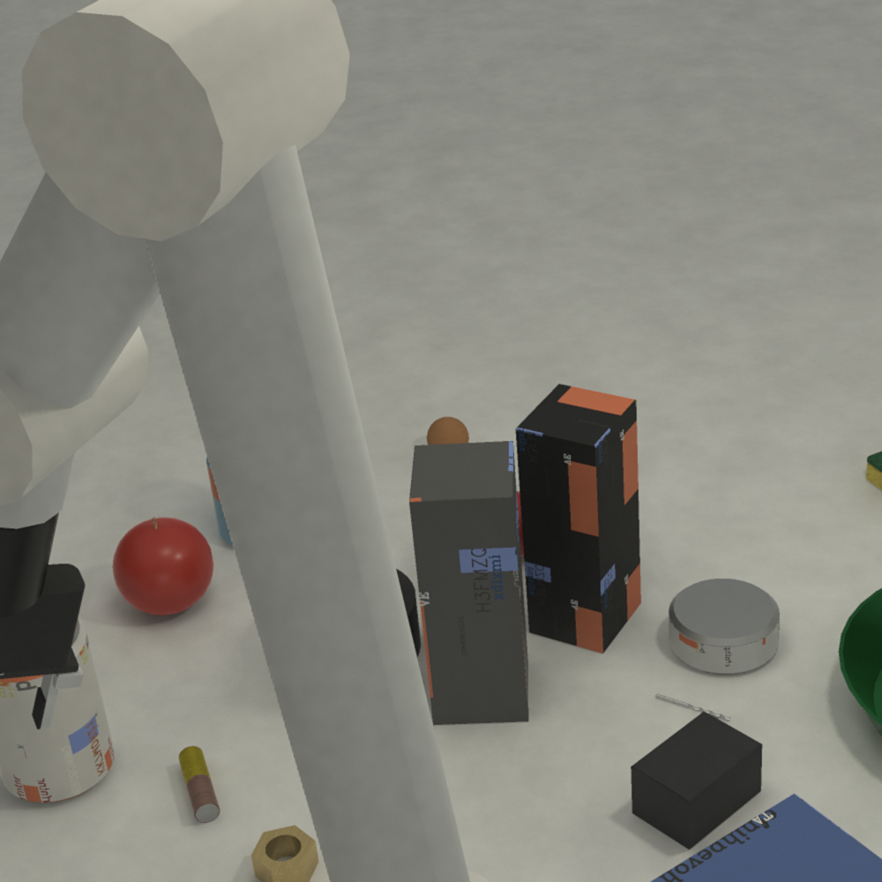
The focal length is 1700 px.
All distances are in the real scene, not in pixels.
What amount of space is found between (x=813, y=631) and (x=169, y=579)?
0.52 meters

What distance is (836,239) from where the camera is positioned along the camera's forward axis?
193.5 cm

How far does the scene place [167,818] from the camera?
1.22 m

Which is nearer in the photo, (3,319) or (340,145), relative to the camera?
(3,319)

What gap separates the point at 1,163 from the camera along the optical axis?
92.58 inches

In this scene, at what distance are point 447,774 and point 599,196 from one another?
1.04 m

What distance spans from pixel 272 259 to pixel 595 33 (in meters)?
2.02

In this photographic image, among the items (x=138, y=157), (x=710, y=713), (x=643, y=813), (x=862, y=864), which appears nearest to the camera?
(x=138, y=157)

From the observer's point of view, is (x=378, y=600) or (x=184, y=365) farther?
(x=378, y=600)

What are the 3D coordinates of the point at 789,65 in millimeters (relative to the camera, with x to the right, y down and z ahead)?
(499, -537, 2432)

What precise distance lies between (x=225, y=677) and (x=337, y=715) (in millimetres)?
557

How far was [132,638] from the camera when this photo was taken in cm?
140.1

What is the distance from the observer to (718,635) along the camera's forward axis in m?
1.29

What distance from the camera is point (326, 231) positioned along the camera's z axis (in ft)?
6.78

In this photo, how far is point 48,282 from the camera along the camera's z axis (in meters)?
0.77

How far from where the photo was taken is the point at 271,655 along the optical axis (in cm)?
80.8

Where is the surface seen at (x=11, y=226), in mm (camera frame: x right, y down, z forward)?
(-546, -273, 2160)
